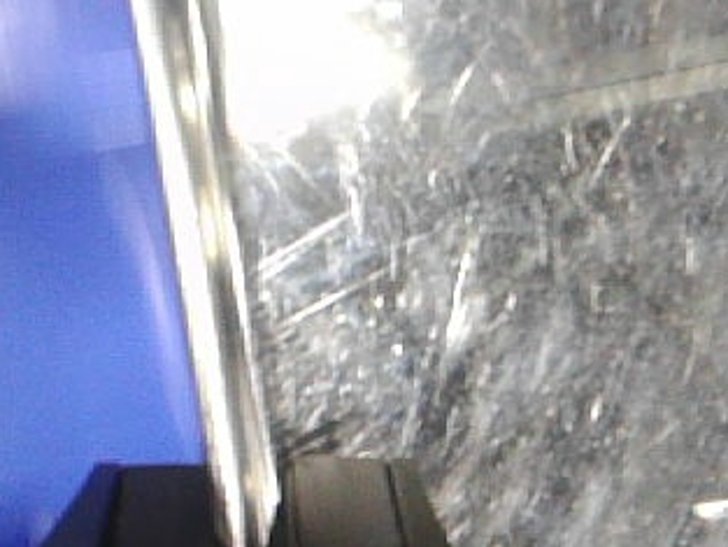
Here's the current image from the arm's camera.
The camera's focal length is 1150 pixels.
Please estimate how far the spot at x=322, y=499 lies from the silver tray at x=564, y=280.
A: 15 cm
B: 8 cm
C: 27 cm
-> B
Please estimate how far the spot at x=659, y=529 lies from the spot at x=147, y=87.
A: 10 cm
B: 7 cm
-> A
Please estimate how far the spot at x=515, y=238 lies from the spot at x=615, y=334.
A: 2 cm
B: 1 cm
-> A
